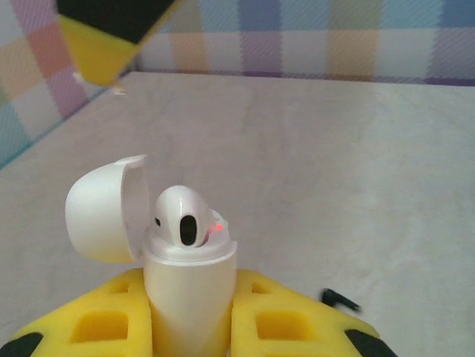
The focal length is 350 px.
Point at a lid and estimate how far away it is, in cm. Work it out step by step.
Pixel: (107, 209)
Opposite edges: (103, 166), (112, 262)
Size in pixels = √((112 - 103)² + (262 - 166)²) = 96 px
Real size ≈ 2.0 cm
Depth = focal length × real size / size in pixels = 350 × 2.0 / 96 = 7.3 cm
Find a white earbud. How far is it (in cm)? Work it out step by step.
Pixel: (185, 220)
Opposite edges: (157, 200), (207, 234)
Size in pixels = √((207 - 157)² + (234 - 200)²) = 60 px
Real size ≈ 1.2 cm
Depth = focal length × real size / size in pixels = 350 × 1.2 / 60 = 7.0 cm
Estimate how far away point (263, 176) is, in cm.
46.7
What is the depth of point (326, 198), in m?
0.414
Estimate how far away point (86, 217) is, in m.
0.068
